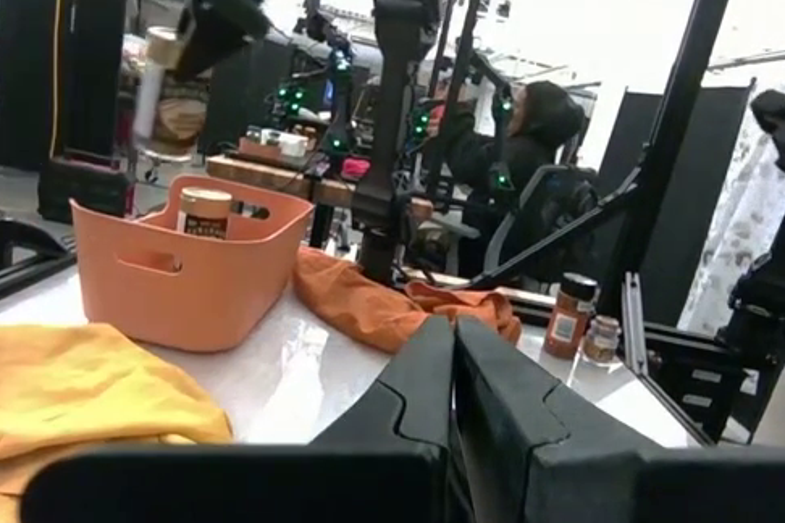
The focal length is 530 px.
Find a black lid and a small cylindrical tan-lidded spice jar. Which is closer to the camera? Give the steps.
Black lid: at (577, 286), depth ≈ 67.2 cm
Small cylindrical tan-lidded spice jar: at (204, 212), depth ≈ 54.9 cm
Depths: 54.9 < 67.2
Answer: small cylindrical tan-lidded spice jar
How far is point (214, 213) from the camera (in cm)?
55.3
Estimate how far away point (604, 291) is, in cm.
78.5
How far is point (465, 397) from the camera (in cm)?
8.8
